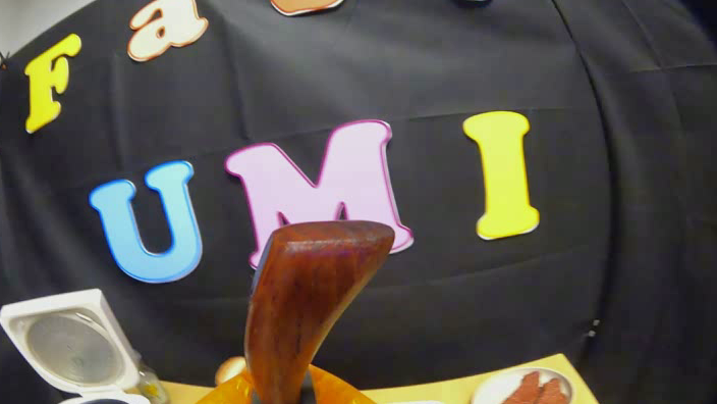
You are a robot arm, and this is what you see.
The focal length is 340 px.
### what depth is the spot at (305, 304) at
8cm.

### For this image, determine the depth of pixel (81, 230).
Depth: 66cm.

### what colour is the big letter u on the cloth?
the letter u is blue.

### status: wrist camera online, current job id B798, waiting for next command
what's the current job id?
the current job id is B798.

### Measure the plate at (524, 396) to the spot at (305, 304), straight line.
The distance is about 64cm.

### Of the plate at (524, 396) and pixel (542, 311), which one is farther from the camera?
Pixel (542, 311) is further away.

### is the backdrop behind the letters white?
no, the backdrop is black.

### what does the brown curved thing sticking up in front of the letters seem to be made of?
polished wood, by the look of it

